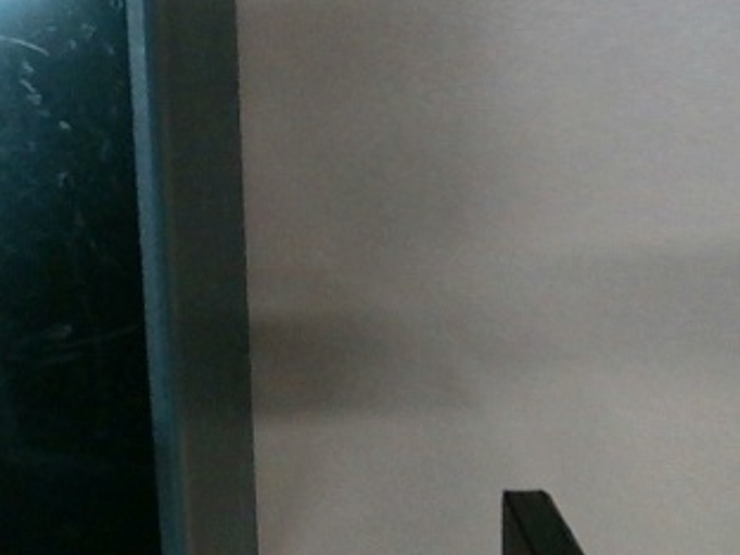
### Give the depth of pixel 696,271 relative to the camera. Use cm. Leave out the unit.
26

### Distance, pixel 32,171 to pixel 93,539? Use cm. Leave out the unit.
13

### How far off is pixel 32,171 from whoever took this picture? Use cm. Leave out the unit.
27

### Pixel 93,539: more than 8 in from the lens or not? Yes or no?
Yes

